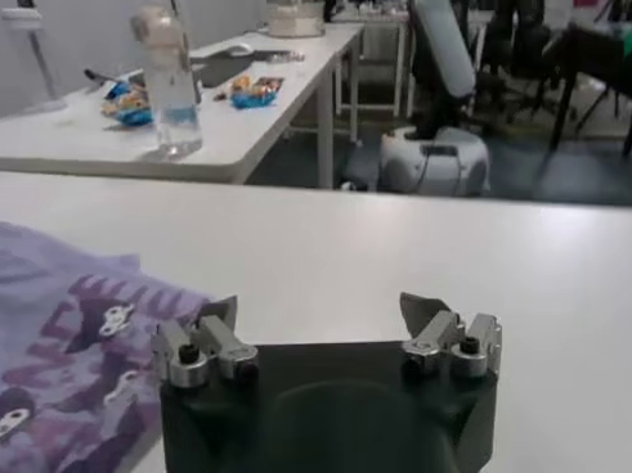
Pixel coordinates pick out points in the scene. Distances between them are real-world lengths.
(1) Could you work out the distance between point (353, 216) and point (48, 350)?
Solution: about 31.5 cm
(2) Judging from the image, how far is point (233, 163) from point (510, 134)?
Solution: about 300.8 cm
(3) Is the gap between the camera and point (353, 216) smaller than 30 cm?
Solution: no
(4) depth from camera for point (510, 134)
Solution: about 312.7 cm
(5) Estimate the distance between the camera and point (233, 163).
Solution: about 64.7 cm
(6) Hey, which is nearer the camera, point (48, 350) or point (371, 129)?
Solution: point (48, 350)
